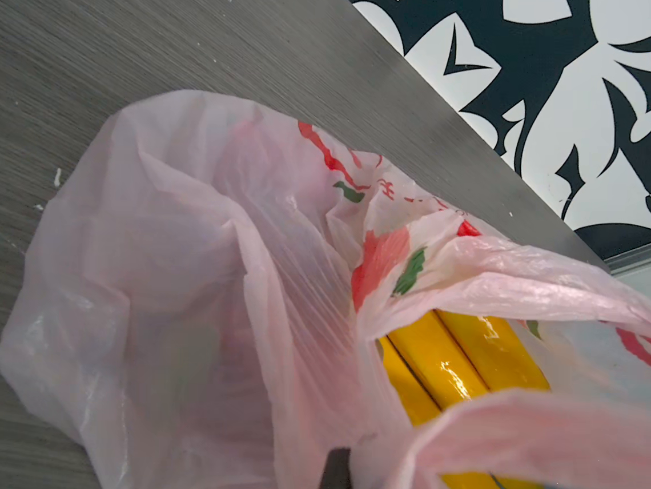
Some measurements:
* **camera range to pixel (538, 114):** 585 millimetres.
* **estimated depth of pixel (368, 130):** 397 millimetres.
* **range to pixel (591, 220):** 735 millimetres.
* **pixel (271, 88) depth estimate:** 329 millimetres.
